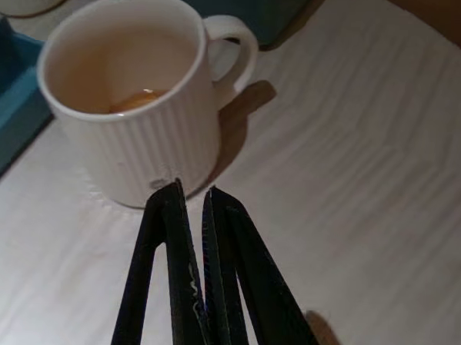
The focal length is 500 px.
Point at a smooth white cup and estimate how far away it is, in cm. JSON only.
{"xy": [125, 48], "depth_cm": 30.7}
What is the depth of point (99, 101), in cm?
31.8
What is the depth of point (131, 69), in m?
0.32
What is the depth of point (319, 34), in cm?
37.1
